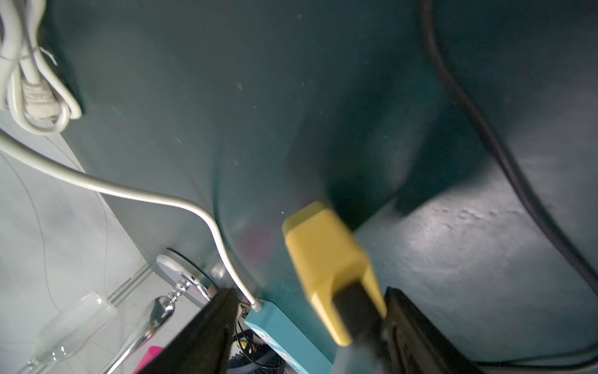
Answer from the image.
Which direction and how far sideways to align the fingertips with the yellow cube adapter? 1.1 centimeters right.
